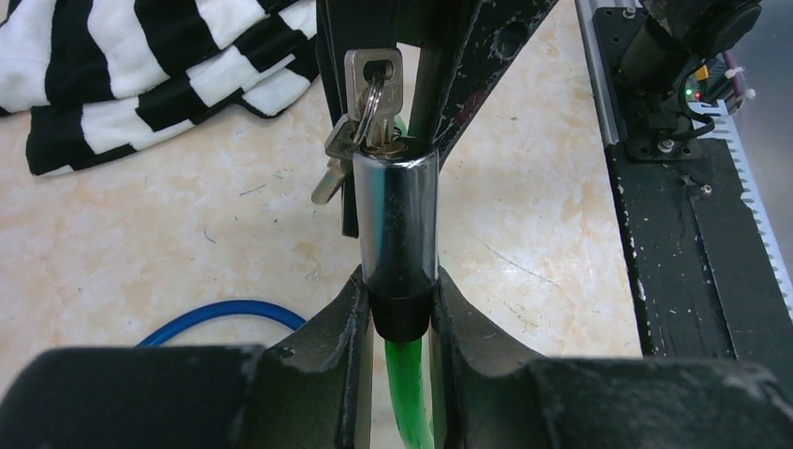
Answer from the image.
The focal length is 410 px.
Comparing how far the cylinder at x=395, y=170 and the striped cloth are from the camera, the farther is the striped cloth.
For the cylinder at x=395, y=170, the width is 0.020 m.
